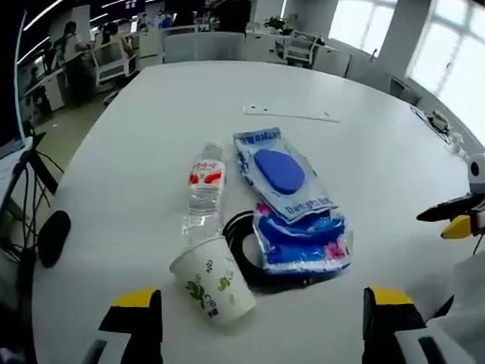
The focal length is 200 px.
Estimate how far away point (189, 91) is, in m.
0.515
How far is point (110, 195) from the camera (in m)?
0.266
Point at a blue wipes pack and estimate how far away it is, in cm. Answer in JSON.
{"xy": [274, 168], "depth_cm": 32.8}
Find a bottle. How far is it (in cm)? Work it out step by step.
Position in the image: (202, 225)
Edges: (189, 193), (222, 195)
Size in pixels = sqrt((222 - 189)^2 + (195 - 193)^2) = 33 px
Actual size: about 4.2 cm
Distance = focal length * actual size / size in pixels = 200 * 4.2 / 33 = 25.5 cm
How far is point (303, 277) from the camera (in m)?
0.229
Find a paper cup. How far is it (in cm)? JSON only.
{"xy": [206, 268], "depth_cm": 17.5}
